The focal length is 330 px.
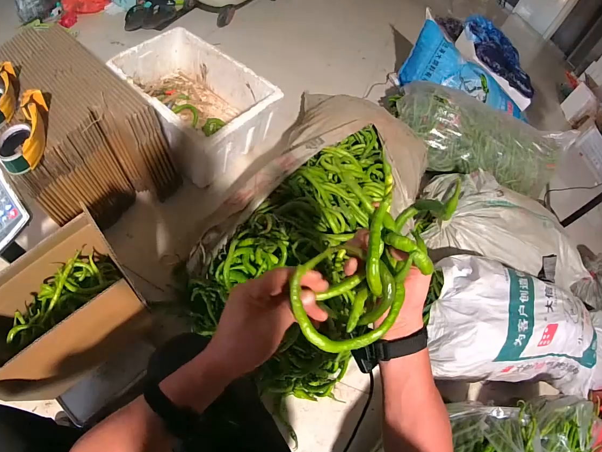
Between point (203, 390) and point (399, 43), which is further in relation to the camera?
point (399, 43)

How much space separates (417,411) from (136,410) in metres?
0.33

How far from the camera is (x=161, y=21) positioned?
1278 millimetres

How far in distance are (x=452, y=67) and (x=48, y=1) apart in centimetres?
220.5

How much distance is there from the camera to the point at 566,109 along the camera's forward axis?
93.01 inches

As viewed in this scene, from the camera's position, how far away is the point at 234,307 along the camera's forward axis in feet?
1.03

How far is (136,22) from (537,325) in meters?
2.03

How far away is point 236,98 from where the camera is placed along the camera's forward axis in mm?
1109

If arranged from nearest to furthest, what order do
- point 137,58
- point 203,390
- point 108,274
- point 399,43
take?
point 203,390 < point 108,274 < point 137,58 < point 399,43

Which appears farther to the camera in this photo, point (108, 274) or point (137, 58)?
point (137, 58)

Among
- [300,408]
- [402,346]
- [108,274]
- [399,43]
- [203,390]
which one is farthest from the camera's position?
[399,43]

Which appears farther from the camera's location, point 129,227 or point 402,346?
point 129,227

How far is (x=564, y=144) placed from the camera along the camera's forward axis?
1117 mm

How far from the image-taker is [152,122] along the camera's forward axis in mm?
627

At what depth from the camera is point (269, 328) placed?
30.8 centimetres

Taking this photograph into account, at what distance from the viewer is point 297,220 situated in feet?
2.62

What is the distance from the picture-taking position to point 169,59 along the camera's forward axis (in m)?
1.09

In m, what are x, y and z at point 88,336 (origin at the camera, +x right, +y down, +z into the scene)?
(-0.341, 0.188, 0.439)

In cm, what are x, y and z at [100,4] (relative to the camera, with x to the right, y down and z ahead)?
(-103.6, -117.1, 121.3)

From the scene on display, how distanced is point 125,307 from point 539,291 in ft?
3.48

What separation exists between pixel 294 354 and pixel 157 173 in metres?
0.56

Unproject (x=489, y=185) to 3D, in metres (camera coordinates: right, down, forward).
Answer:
(0.678, -0.133, 1.036)

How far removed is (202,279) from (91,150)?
42.2 centimetres
